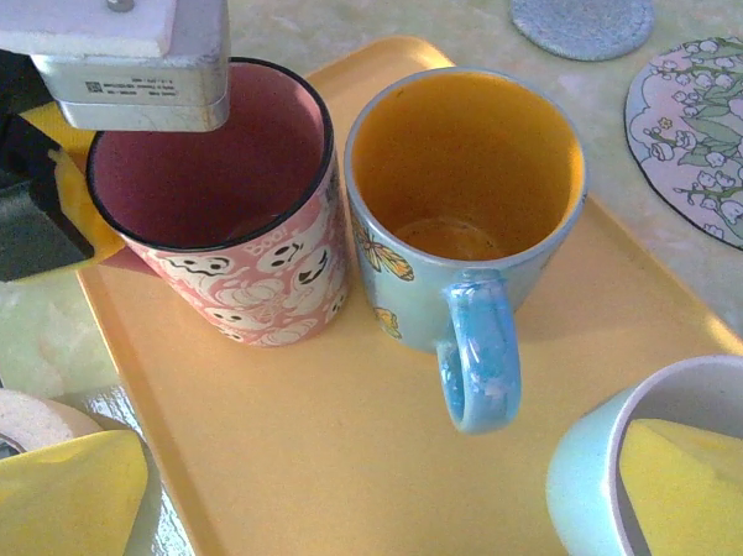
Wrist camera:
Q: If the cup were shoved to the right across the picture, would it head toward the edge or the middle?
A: the middle
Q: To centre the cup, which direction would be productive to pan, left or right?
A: left
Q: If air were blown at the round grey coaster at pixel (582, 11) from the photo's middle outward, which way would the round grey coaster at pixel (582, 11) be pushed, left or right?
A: right
